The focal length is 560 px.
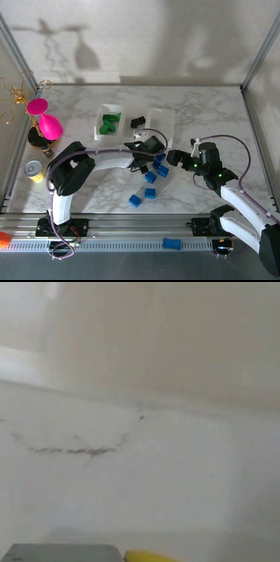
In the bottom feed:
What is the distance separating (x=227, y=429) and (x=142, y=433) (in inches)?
0.78

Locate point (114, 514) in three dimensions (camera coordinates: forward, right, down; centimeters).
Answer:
(12.6, -0.6, 2.0)

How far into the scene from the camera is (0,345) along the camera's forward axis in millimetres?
124

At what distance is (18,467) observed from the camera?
0.122m

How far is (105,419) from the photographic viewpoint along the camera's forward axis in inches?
5.02

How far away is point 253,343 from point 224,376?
0.036 ft

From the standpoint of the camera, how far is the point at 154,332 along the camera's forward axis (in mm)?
89

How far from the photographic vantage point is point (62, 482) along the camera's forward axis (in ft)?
0.406

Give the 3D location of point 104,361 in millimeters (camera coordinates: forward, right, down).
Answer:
(92, -6, -10)

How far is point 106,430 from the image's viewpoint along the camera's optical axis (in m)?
0.127

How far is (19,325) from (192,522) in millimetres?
59

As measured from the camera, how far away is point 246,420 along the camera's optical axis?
0.135 meters

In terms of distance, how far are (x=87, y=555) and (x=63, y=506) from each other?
40 millimetres

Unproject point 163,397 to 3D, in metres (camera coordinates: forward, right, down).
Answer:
(0.131, 0.005, -0.006)

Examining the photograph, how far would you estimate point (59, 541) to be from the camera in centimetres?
12.2

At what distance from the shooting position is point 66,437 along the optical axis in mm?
125
